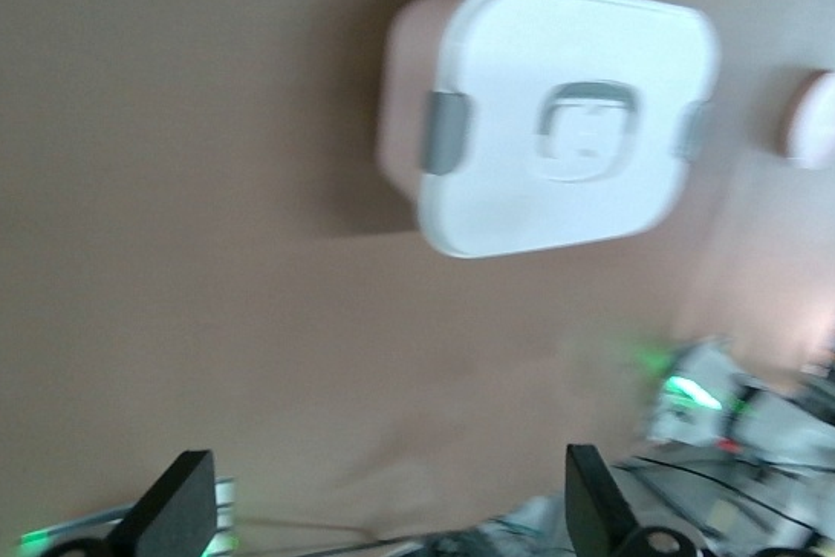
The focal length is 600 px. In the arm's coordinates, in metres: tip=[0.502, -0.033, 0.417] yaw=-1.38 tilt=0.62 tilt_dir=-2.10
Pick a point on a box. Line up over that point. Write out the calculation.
Box: pixel (566, 110)
Going straight down, the gripper lands at: (176, 105)
Error right in the picture ~ 0.308 m
Error up in the picture ~ -0.021 m
Picture right, in the arm's axes = (cos(yaw), sin(yaw)) = (cos(-1.38), sin(-1.38)) = (0.190, -0.982)
Picture up, in the arm's axes = (-sin(yaw), cos(yaw)) = (0.982, 0.190)
Move = error right * picture right + error up * picture up = 0.308 * (0.190, -0.982) + (-0.021) * (0.982, 0.190) = (0.038, -0.306) m
New position = tip + move = (0.502, -0.033) + (0.038, -0.306) = (0.540, -0.339) m
Length of the move = sqrt(0.038**2 + (-0.306)**2) = 0.308 m
Lined up to begin with (within 0.02 m)? 0.308 >= 0.02, so no
